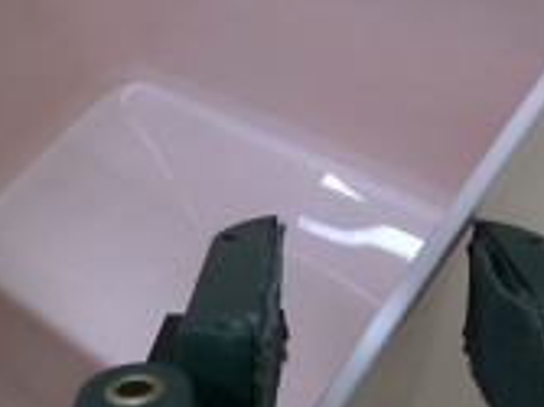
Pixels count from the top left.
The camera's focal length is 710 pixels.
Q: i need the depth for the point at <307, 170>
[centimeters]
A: 27.0
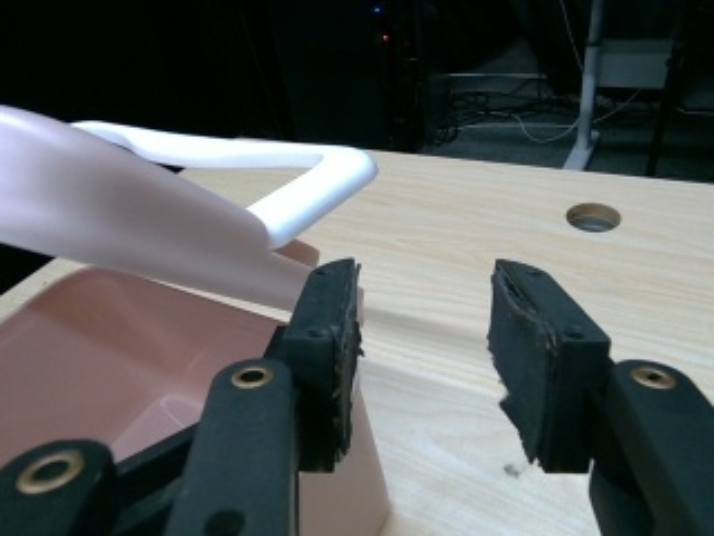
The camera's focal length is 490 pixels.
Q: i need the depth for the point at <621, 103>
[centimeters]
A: 176.4
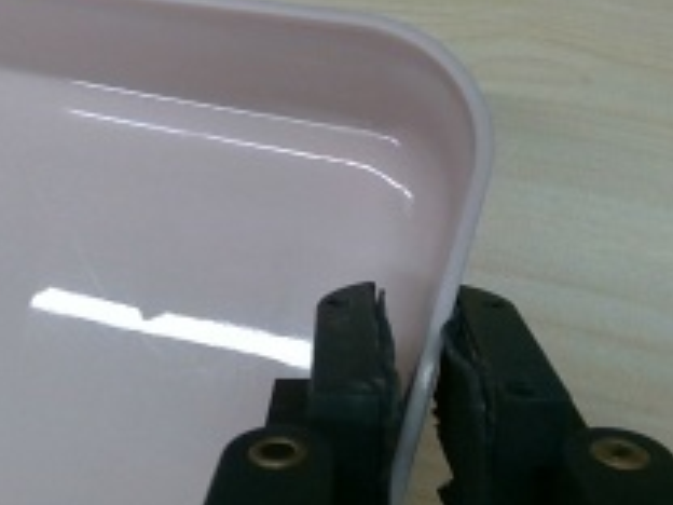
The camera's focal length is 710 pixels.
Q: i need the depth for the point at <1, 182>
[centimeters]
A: 18.6
